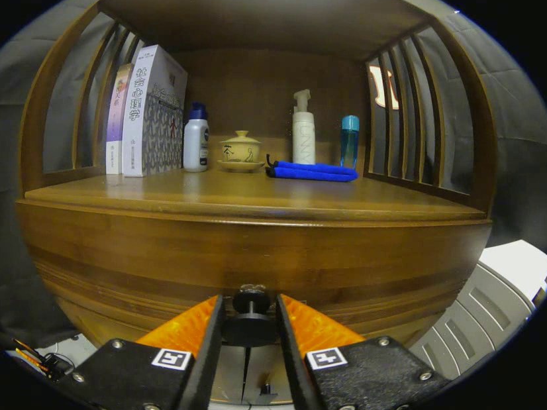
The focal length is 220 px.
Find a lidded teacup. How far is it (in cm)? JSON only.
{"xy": [240, 150], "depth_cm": 35.5}
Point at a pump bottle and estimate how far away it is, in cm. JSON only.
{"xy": [303, 130], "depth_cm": 37.9}
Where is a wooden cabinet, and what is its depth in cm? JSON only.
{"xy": [249, 252], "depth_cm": 15.0}
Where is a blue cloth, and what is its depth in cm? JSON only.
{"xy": [312, 171], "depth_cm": 32.0}
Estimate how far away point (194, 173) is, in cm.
34.0
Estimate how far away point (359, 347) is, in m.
0.060
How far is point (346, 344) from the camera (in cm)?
7.0
